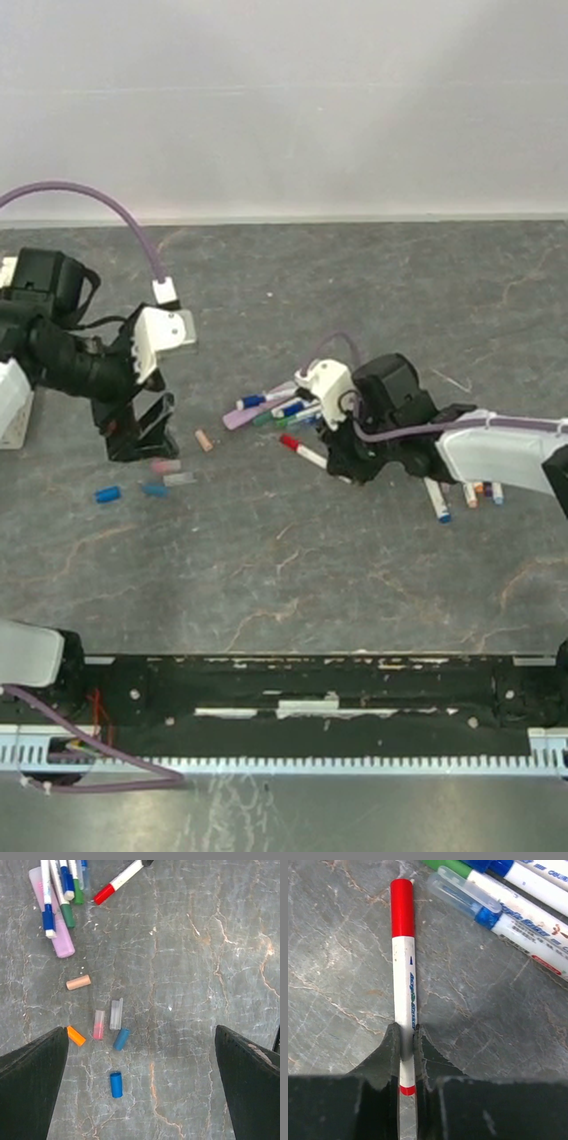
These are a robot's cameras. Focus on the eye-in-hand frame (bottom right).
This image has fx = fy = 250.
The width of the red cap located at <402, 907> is 1.3 centimeters.
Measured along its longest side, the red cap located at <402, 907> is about 3.0 centimeters.
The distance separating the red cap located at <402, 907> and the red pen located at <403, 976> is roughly 3.7 centimeters.
